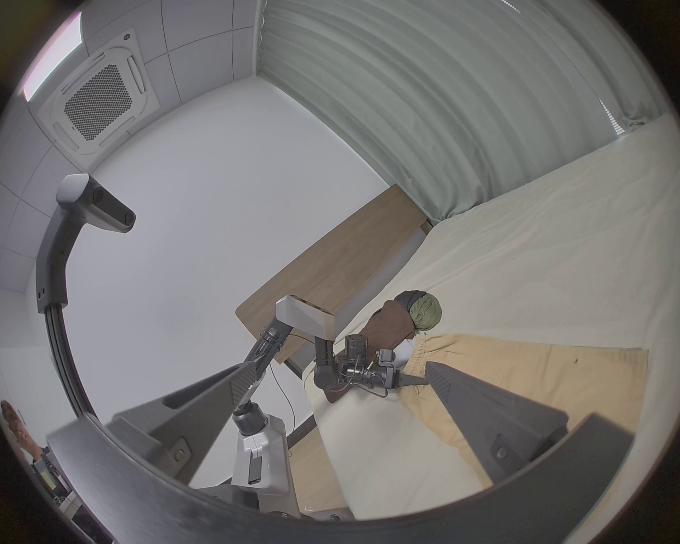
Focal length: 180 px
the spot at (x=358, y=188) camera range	53.2 in.
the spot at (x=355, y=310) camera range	44.1 in.
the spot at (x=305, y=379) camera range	32.5 in.
